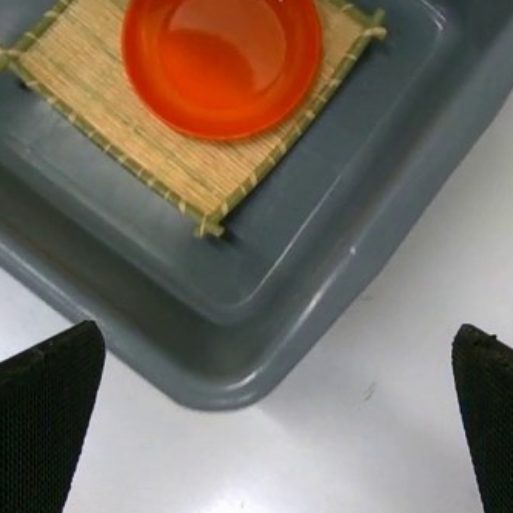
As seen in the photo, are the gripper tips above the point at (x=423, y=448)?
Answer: Yes.
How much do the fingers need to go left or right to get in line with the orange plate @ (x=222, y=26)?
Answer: Just about 6 centimetres to the left.
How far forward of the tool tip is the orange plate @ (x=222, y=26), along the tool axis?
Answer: About 36 centimetres, forward only.
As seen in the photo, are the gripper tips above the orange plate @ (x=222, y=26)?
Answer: No.
